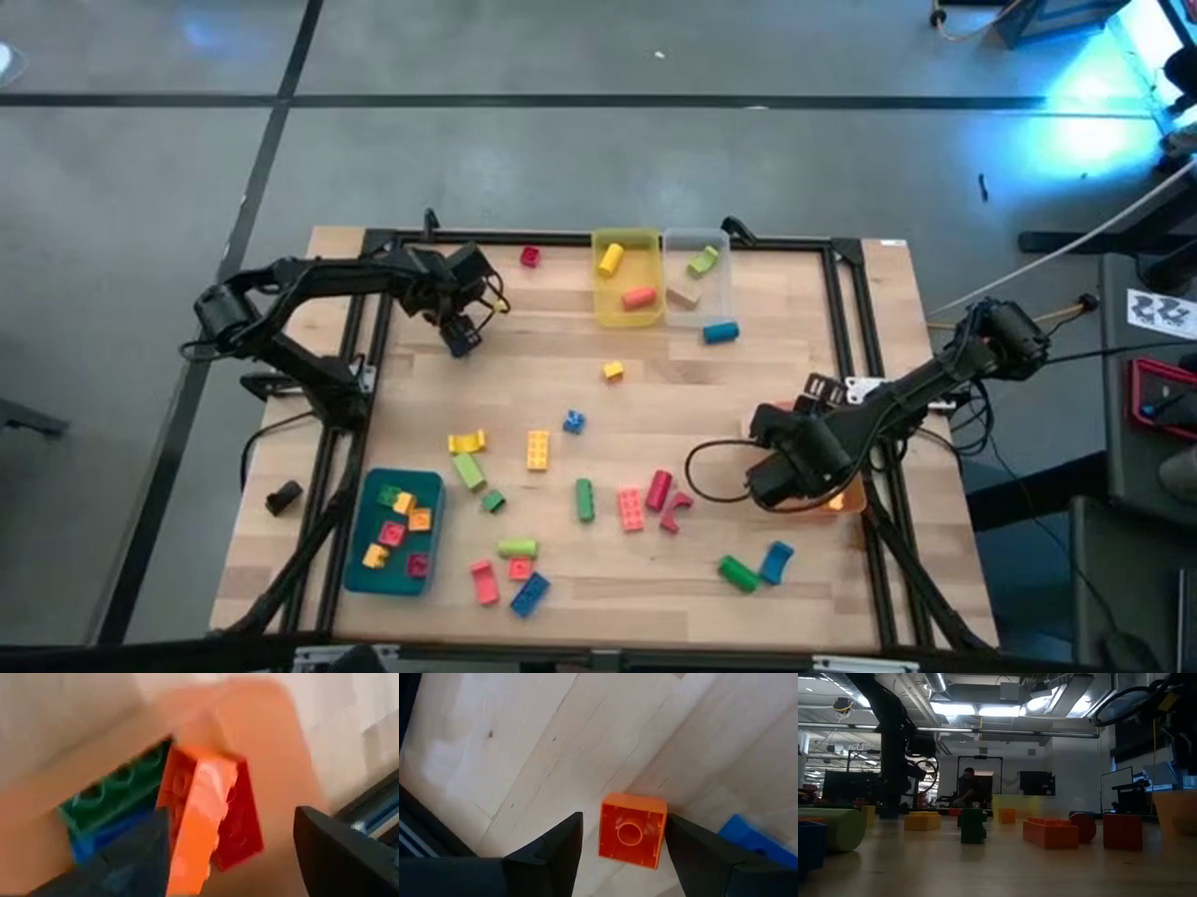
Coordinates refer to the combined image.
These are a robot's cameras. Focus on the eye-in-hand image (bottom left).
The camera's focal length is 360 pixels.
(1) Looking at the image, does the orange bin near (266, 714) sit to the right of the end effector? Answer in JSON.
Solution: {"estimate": true}
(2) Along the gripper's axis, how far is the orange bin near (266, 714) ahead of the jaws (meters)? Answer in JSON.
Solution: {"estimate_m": 0.12}
